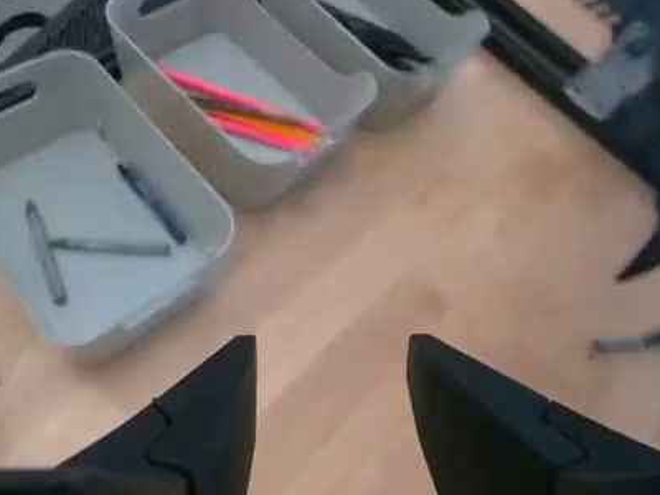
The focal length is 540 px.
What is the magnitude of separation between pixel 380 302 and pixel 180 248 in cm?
16.6

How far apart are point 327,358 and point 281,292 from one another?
6.3cm

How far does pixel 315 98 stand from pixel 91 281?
254 millimetres

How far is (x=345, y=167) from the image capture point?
0.494 metres

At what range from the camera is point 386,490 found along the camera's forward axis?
37.3cm

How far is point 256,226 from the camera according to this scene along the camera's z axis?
442mm

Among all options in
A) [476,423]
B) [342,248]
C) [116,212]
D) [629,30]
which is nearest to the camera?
[476,423]

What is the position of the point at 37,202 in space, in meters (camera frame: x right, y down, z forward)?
(-0.227, -0.035, 0.396)

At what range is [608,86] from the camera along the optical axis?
24.15 inches

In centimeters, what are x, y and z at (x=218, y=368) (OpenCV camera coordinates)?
(-1.8, 2.0, 8.6)

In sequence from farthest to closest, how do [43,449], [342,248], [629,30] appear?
[629,30] → [342,248] → [43,449]

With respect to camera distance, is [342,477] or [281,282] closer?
[342,477]

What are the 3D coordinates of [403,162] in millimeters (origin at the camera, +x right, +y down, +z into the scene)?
(68, -80, 517)

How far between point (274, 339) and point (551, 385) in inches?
9.19

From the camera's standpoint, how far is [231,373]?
8.4 cm

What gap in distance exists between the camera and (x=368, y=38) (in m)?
0.555

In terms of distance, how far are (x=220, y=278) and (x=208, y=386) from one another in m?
0.341

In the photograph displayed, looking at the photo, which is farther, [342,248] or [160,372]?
[342,248]

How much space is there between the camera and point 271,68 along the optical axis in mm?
510

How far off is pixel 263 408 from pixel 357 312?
0.109m

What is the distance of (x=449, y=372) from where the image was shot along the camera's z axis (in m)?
0.087

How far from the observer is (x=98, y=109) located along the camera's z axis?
409mm

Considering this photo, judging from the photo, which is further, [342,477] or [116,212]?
[116,212]
